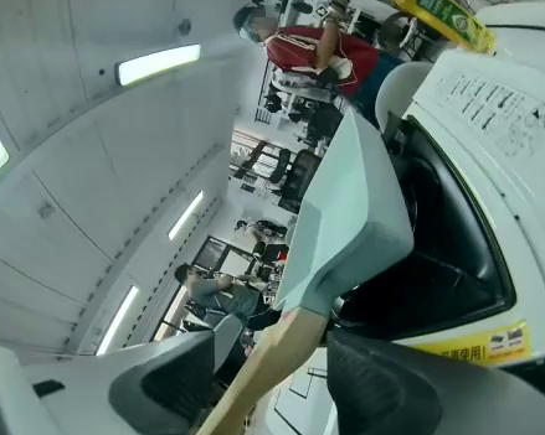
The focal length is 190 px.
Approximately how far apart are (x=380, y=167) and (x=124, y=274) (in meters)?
3.116

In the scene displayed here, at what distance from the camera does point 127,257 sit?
2.162m

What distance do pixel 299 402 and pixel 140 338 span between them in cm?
432.6

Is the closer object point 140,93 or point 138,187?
point 140,93

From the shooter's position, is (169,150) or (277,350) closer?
(277,350)

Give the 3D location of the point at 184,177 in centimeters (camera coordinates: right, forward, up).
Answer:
(-159.9, 324.8, 75.9)

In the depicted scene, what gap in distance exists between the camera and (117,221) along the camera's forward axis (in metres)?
1.969

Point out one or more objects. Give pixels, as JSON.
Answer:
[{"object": "handle", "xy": [242, 407]}]

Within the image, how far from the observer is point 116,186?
180.0 centimetres

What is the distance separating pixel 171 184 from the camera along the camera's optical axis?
295.9 cm

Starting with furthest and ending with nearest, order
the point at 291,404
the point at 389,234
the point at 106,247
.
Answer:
the point at 106,247, the point at 291,404, the point at 389,234

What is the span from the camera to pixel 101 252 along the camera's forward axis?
1.790 meters

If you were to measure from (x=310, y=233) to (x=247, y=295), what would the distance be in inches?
52.68

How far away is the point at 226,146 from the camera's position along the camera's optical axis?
4027mm

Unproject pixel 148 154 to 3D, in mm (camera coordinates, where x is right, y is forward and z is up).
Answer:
(-1600, 2161, 873)

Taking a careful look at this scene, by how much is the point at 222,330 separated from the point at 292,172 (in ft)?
5.298

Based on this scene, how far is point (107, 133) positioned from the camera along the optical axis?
1.442 metres

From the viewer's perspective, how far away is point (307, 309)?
0.325ft
